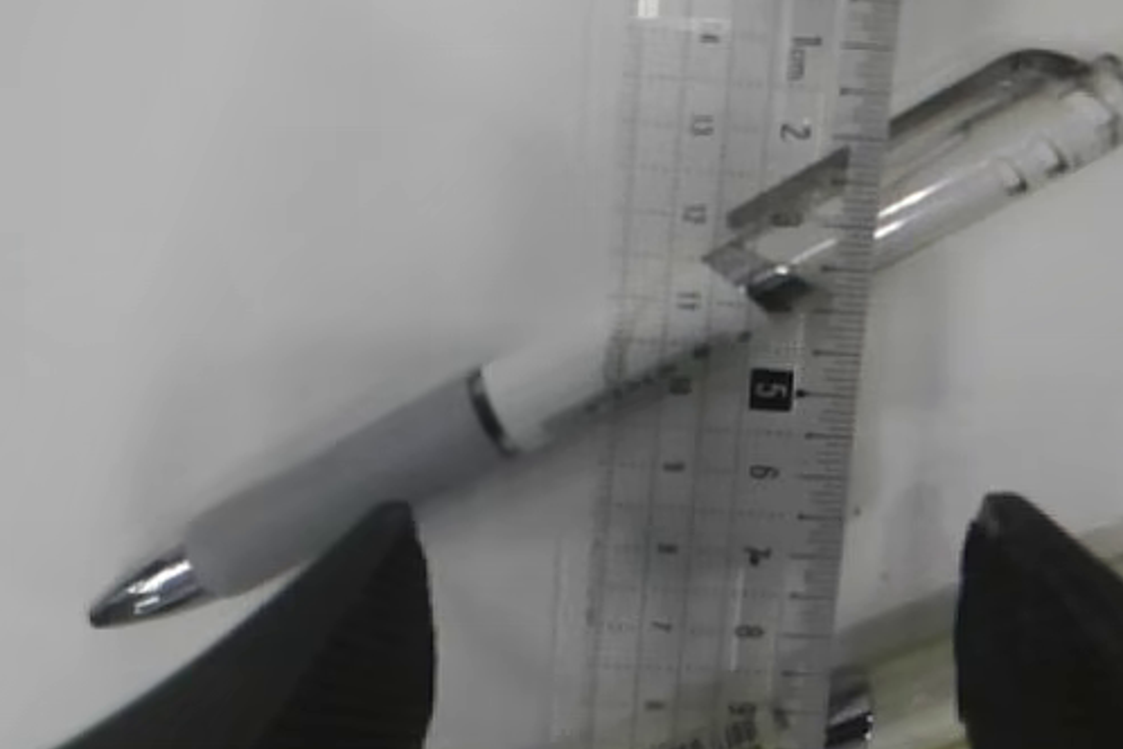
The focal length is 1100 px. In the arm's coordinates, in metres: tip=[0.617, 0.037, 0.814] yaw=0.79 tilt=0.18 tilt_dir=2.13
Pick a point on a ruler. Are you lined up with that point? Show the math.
Ruler: pixel (765, 1)
Where the gripper would land: (682, 466)
Offset right in the image ≈ 0.011 m
Offset up in the image ≈ 0.056 m
Image right, in the arm's axes = (cos(yaw), sin(yaw)) = (cos(0.79), sin(0.79)) = (0.704, 0.710)
Image up, in the arm's axes = (-sin(yaw), cos(yaw)) = (-0.710, 0.704)
Move = offset right · image right + offset up · image up = 0.011 · (0.704, 0.710) + 0.056 · (-0.710, 0.704) = (-0.032, 0.047) m
New position = tip + move = (0.617, 0.037) + (-0.032, 0.047) = (0.585, 0.084) m
Distance to move = √((-0.032)² + 0.047²) = 0.057 m
Lined up (within 0.02 m)? 0.057 ≥ 0.02, so no
